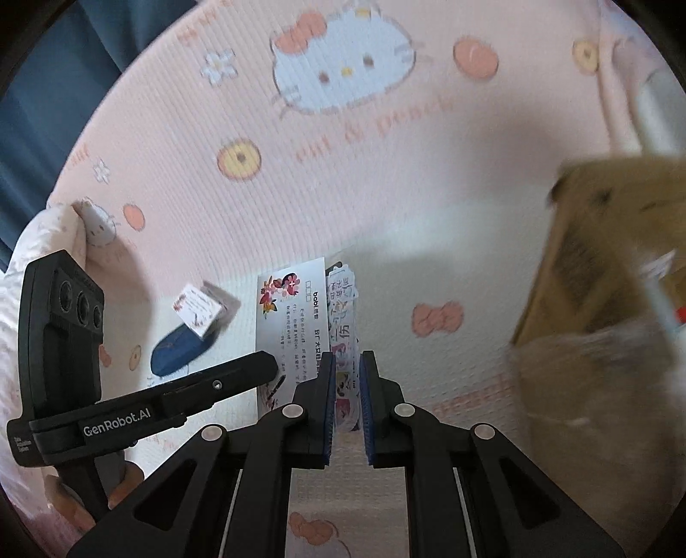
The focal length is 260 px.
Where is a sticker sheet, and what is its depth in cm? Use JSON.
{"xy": [343, 309], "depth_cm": 14.0}
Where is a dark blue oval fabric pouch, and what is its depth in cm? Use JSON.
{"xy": [182, 350], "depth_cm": 33.6}
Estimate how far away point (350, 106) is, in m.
0.272
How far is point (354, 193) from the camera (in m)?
0.340
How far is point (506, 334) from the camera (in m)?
0.219
